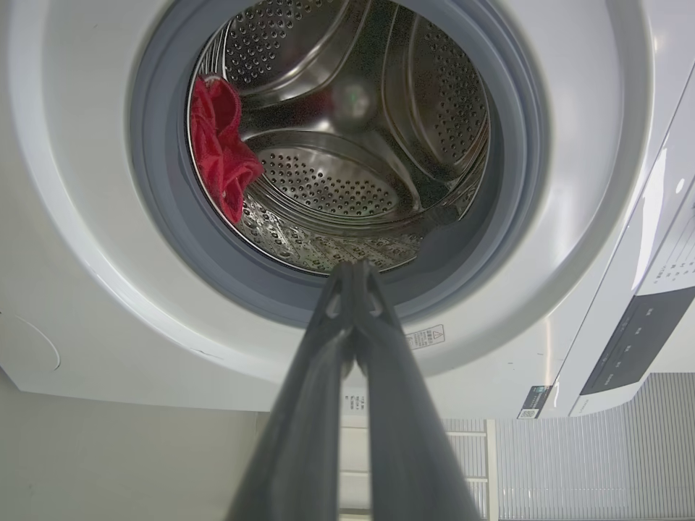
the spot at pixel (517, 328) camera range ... 0.365 m
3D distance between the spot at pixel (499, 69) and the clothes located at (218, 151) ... 0.308 m
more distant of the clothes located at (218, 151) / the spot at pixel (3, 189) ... the clothes located at (218, 151)
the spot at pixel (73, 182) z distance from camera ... 0.321 m
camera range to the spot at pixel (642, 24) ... 0.213 m
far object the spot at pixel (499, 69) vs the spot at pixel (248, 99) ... the spot at pixel (248, 99)
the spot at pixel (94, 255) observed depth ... 0.353 m
